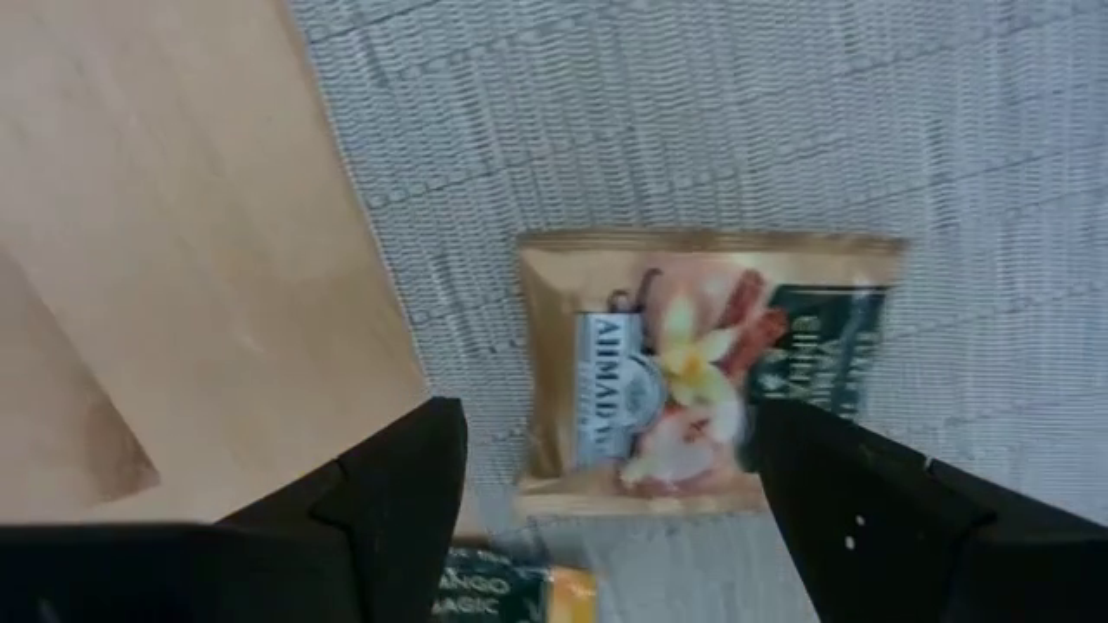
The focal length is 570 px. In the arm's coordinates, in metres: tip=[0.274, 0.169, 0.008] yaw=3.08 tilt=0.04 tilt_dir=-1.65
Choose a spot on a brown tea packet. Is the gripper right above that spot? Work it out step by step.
Brown tea packet: pixel (708, 374)
Where the gripper would land: (608, 395)
Error right in the picture ~ 0.021 m
Error up in the picture ~ 0.004 m
Picture right, in the arm's axes = (cos(yaw), sin(yaw)) = (cos(3.08), sin(3.08)) = (-0.998, 0.062)
Picture up, in the arm's axes = (-sin(yaw), cos(yaw)) = (-0.062, -0.998)
Move = error right * picture right + error up * picture up = 0.021 * (-0.998, 0.062) + 0.004 * (-0.062, -0.998) = (-0.021, -0.003) m
New position = tip + move = (0.274, 0.169) + (-0.021, -0.003) = (0.253, 0.166) m
Length of the move = sqrt((-0.021)**2 + (-0.003)**2) = 0.021 m
Lined up (within 0.02 m)? 0.021 >= 0.02, so no
